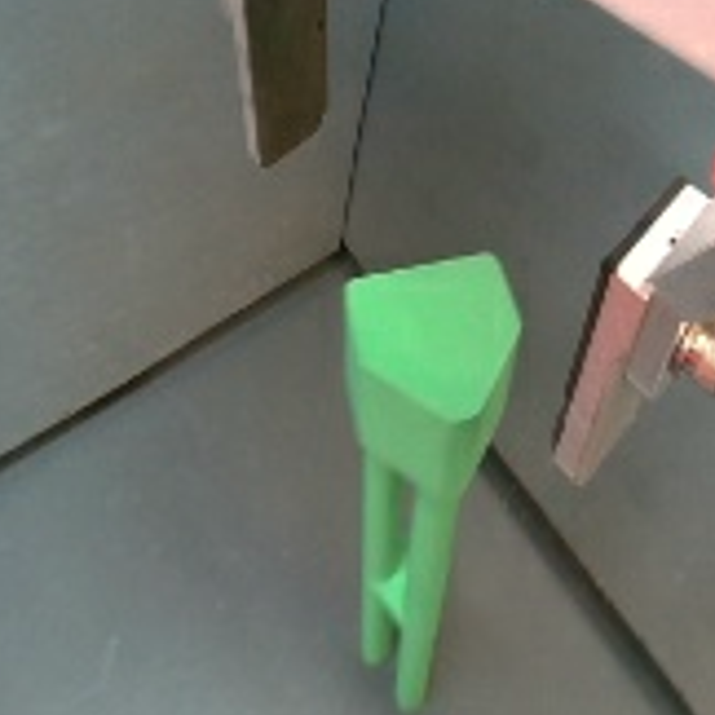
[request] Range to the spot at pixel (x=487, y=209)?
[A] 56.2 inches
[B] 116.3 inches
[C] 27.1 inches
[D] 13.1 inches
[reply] D
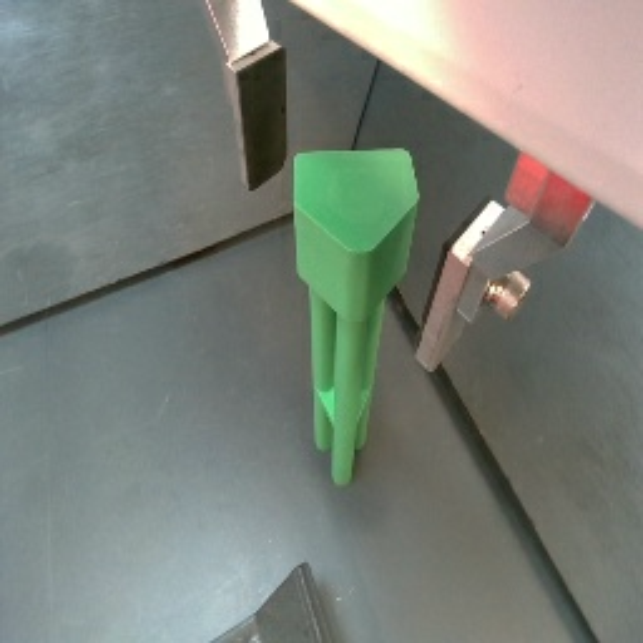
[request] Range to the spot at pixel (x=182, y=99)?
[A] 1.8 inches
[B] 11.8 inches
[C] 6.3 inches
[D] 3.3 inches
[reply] B
